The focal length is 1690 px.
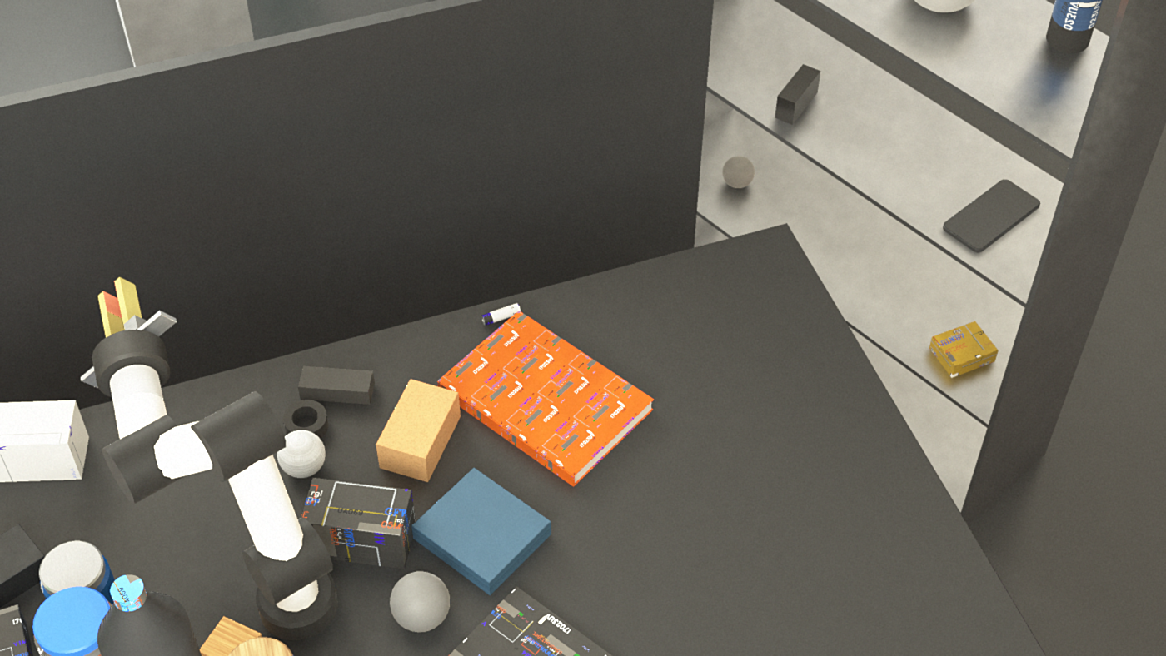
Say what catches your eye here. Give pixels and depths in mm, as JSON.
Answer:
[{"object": "box", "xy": [418, 430], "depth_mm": 2010}]

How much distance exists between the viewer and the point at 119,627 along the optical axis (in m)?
1.58

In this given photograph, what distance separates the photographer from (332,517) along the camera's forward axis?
1.90 m

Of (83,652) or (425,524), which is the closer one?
(83,652)

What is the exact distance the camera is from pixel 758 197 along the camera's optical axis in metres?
2.96

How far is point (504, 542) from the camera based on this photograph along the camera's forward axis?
1934mm

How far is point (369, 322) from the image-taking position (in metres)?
2.63

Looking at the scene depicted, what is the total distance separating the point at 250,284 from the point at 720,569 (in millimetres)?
910

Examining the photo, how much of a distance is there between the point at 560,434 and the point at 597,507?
4.13 inches

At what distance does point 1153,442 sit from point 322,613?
1.72 m

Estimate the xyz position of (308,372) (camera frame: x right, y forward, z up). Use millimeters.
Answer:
(-342, 2098, -55)

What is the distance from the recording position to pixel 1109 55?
81.04 inches

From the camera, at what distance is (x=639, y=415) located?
6.803 ft

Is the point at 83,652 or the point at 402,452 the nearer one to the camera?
the point at 83,652

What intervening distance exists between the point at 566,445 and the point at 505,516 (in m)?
0.13

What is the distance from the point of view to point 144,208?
7.558ft

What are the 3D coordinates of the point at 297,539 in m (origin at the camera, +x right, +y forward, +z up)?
(-0.305, 1.804, -0.227)

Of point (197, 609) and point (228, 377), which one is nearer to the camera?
point (197, 609)
